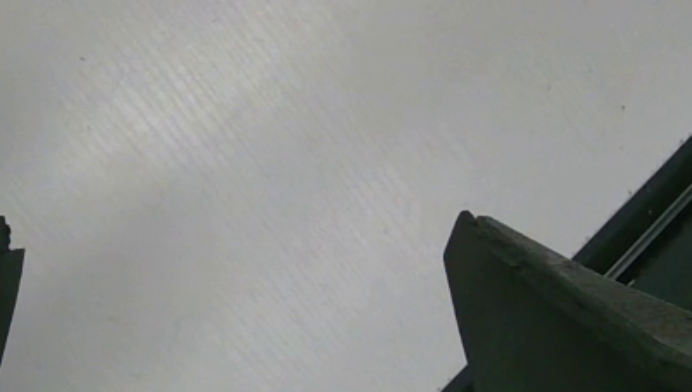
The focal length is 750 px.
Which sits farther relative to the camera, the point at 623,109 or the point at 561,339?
the point at 623,109

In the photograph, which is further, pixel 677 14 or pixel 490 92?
pixel 677 14

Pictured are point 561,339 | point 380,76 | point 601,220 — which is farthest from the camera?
point 601,220

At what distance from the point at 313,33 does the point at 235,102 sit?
2.00 inches

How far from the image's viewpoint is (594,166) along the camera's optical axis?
16.57 inches

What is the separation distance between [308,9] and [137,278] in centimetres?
14.9

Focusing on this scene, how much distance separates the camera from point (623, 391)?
9.0cm

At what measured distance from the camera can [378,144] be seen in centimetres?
37.1

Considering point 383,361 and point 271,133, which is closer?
point 271,133

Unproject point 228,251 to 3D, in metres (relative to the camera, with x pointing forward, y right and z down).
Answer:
(0.346, -0.055, 0.025)

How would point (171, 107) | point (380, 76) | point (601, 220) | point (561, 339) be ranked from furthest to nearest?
point (601, 220), point (380, 76), point (171, 107), point (561, 339)

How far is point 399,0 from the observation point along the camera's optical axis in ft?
1.218

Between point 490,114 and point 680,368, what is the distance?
1.053ft

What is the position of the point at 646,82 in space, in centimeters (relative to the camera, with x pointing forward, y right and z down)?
(43.1, 16.3, -6.4)

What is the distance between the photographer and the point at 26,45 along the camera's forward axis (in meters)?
0.305

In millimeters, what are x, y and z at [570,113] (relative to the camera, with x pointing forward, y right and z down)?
(413, 117, -45)

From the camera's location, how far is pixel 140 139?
0.327m

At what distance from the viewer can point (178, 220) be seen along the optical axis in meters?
0.336

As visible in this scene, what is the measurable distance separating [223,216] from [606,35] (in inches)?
9.13

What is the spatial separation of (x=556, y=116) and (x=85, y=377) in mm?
270

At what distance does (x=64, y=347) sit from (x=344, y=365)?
0.132 m

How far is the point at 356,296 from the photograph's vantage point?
14.62 inches

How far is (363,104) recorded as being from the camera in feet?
1.205
